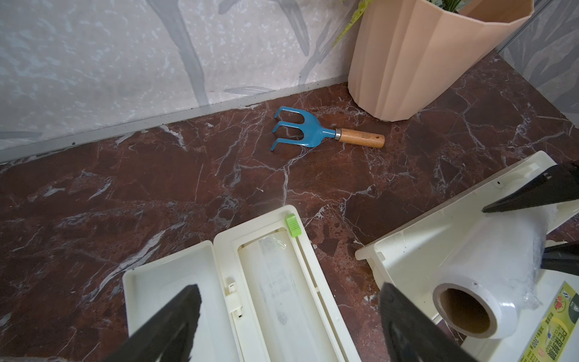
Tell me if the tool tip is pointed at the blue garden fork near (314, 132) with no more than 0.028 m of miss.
no
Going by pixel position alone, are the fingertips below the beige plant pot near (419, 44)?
Yes.
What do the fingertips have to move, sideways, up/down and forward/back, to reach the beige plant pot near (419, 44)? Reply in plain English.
The move is 0.165 m to the right, 0.115 m up and 0.239 m forward.
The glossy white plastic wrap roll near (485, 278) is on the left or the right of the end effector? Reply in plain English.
Going by the photo, right.
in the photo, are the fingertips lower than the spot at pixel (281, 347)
No.
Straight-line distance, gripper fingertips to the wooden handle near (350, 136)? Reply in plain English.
Around 0.298 m, I'd say.
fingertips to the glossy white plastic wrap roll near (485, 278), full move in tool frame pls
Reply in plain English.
The TCP reaches the glossy white plastic wrap roll near (485, 278) after a tool-frame translation of 0.143 m to the right, 0.038 m down and 0.038 m forward.
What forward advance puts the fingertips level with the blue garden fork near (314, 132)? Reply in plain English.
Close to 0.277 m.
